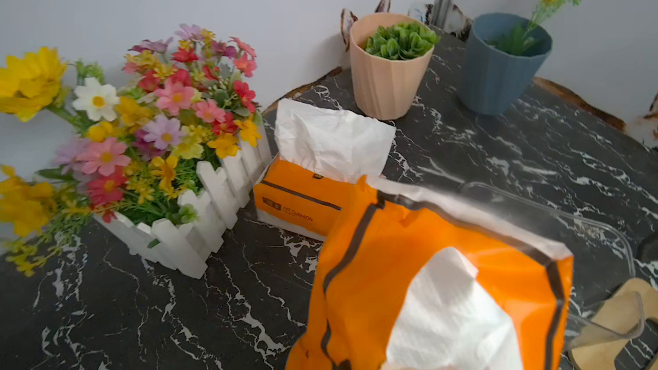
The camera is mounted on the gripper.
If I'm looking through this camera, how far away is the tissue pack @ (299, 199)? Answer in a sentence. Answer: The camera is separated from the tissue pack @ (299, 199) by 35.7 cm.
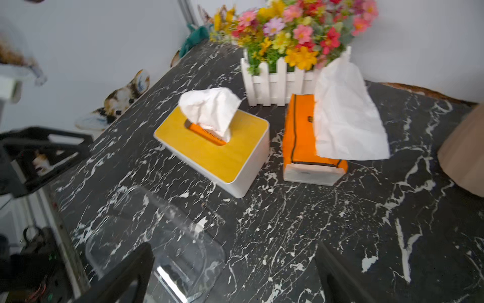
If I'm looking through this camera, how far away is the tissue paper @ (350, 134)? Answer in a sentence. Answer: The camera is separated from the tissue paper @ (350, 134) by 24.9 cm.
